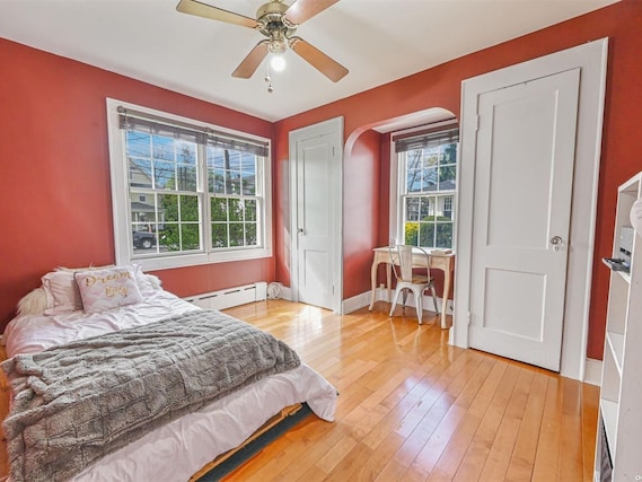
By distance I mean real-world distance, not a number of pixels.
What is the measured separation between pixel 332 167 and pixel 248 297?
2017 millimetres

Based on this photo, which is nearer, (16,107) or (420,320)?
(16,107)

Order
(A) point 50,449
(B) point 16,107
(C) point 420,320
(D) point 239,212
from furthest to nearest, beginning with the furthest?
(D) point 239,212 > (C) point 420,320 > (B) point 16,107 > (A) point 50,449

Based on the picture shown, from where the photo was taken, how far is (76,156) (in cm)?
252

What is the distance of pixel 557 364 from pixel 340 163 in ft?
8.80

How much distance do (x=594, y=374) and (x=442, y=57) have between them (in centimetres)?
268

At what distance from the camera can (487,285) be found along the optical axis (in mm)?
2516

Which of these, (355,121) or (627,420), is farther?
(355,121)

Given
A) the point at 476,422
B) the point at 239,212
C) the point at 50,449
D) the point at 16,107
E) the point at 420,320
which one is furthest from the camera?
the point at 239,212

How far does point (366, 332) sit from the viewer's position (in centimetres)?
303

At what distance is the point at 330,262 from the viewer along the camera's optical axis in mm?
3660

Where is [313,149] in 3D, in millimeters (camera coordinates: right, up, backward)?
(-103, 1151, -3705)

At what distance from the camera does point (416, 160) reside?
3.84 meters

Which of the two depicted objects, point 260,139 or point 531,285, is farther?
point 260,139

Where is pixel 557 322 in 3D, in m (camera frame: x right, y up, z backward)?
(1.75, -0.60, -2.21)

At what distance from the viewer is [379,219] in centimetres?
412

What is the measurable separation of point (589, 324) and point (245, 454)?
240cm

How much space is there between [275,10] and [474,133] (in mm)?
1793

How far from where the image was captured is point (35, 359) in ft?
4.45

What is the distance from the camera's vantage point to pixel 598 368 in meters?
2.09

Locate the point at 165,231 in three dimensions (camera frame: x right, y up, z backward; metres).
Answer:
(-1.69, 0.10, -3.16)

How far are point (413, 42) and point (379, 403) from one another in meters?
2.63

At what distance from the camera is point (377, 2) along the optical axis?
1869mm
